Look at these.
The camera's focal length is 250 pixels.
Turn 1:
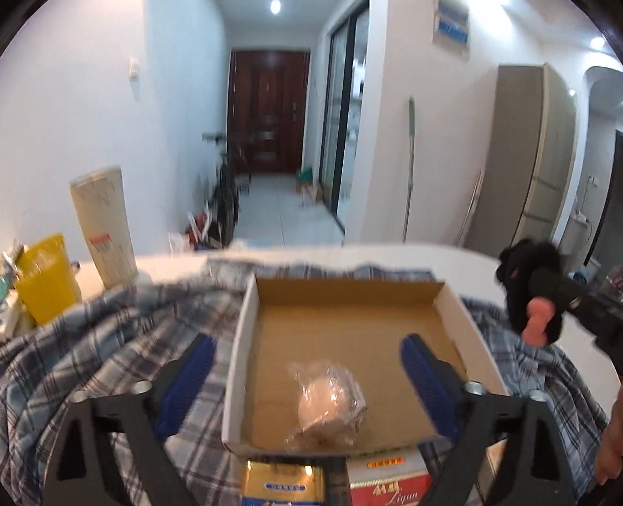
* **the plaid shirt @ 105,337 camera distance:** 17.2 cm
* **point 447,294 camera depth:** 27.5 cm
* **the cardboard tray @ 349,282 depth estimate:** 28.1 cm
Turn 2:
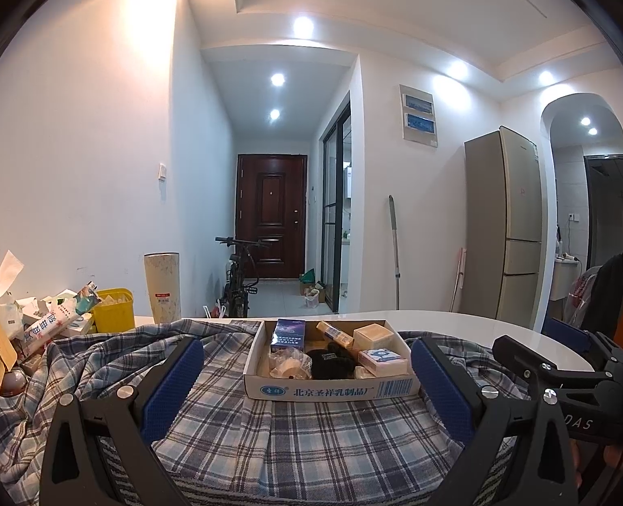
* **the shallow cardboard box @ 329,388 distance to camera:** 27.6 cm
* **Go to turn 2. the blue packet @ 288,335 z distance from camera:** 38.4 cm
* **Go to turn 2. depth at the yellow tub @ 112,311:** 35.3 cm
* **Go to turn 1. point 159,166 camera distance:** 123.2 cm
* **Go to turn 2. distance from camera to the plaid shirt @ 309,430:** 22.9 cm
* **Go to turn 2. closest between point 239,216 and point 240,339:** point 240,339
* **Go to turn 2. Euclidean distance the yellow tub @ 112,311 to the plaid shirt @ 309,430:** 40.8 cm
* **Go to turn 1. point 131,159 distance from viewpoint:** 89.1 cm
